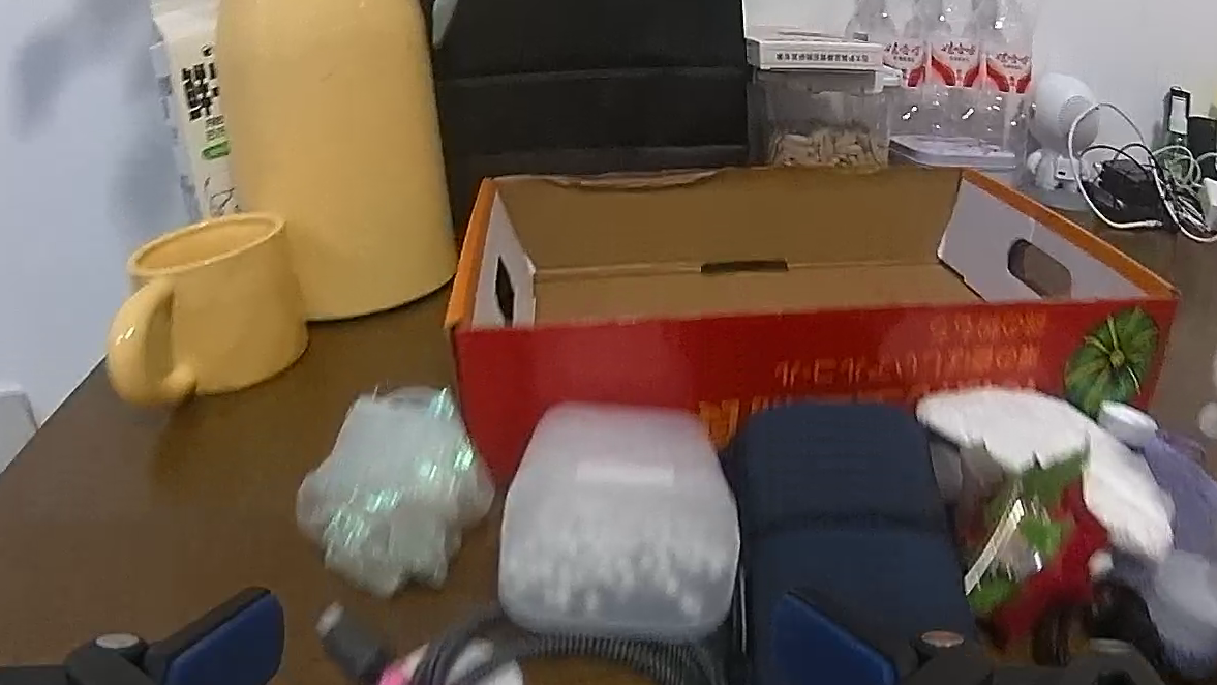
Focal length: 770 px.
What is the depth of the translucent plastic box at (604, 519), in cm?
21.3
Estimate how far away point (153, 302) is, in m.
0.355
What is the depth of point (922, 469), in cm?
23.5
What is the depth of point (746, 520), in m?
0.235
